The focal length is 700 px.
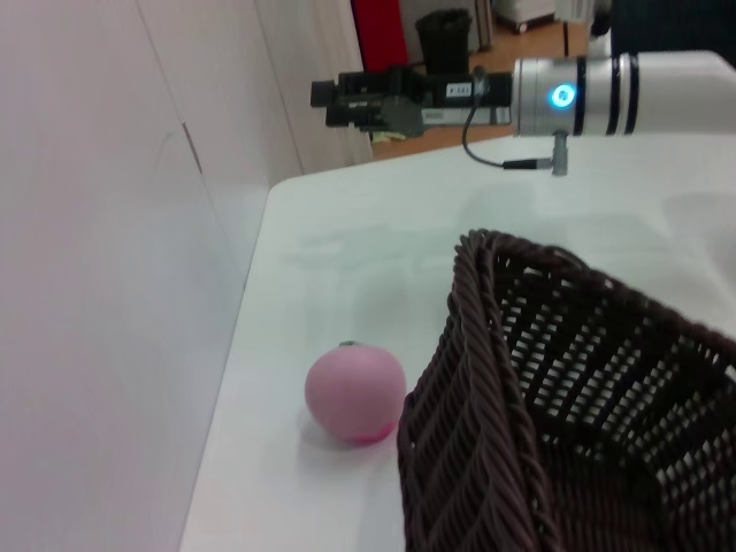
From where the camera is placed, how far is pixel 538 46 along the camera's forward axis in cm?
256.1

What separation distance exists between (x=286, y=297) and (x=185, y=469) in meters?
0.193

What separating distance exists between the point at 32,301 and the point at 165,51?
27.9 cm

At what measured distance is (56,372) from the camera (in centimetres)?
32.0

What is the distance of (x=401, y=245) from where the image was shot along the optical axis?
2.048 ft

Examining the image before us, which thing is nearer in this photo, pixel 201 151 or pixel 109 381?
pixel 109 381

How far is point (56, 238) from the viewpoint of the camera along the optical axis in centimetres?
33.9

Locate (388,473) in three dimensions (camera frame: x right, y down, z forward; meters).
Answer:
(0.017, 0.117, 0.422)

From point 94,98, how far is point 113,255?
0.092 meters

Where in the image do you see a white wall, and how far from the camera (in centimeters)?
(102, 286), 37.4 centimeters

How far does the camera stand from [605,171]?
0.662 meters

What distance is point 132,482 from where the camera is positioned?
14.55 inches

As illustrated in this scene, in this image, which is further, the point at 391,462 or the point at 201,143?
the point at 201,143

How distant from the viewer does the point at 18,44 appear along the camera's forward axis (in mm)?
332

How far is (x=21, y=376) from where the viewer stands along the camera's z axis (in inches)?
11.56

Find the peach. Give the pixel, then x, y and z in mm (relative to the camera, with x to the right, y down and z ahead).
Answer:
[354, 396], at (-3, 70, 417)

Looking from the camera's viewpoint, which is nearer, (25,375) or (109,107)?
(25,375)

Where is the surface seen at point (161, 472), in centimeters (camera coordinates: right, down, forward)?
(-11.4, 11.1, 40.4)

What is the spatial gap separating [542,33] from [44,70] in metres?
2.586
